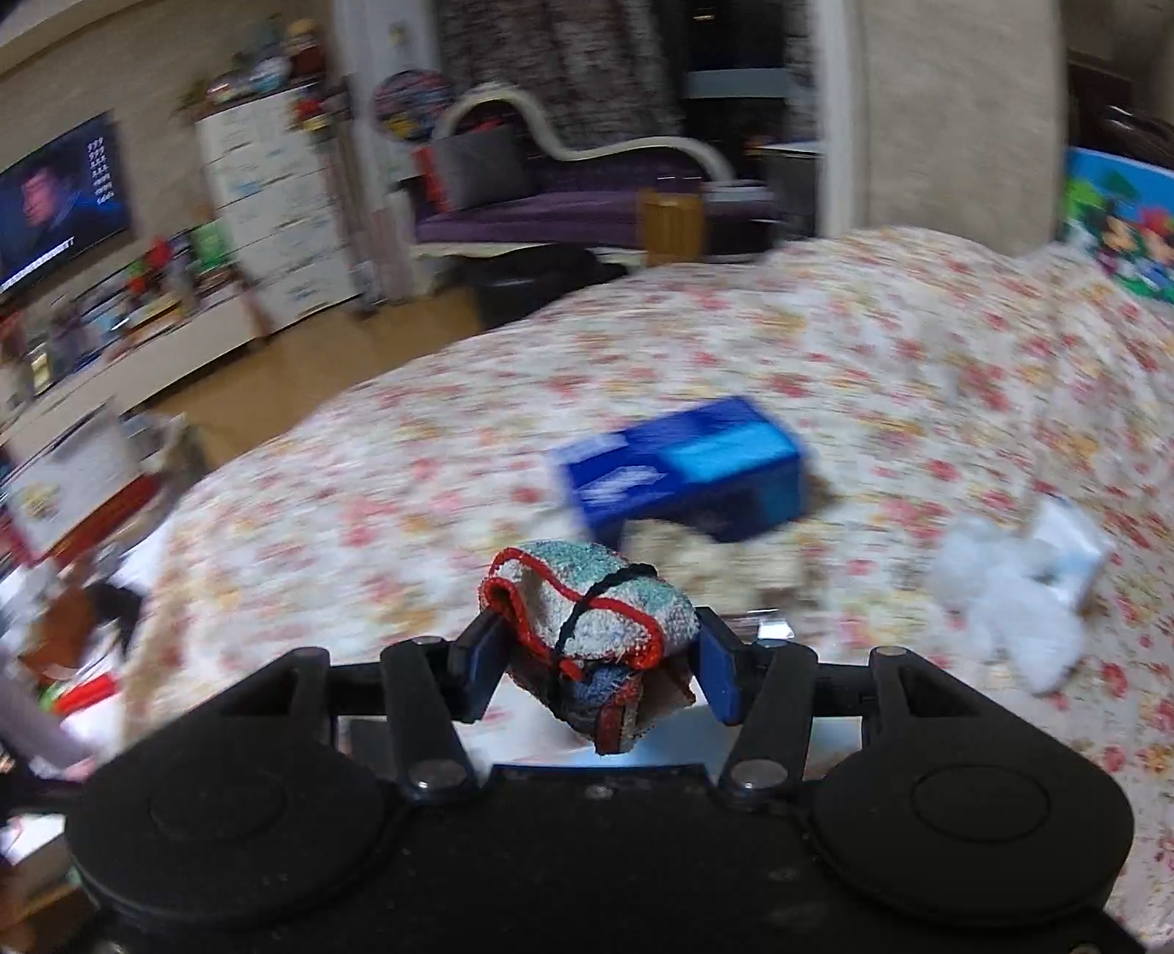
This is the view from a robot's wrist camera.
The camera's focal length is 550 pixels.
- Which is farther away in this picture, the blue tissue box @ (715, 468) or the floral bedspread @ (943, 376)?
- The floral bedspread
- Figure out the length of the blue tissue box @ (715, 468).
- ~140 mm
- How far is the blue tissue box @ (715, 468) located from the floral bedspread @ (943, 376)?
- ~314 mm
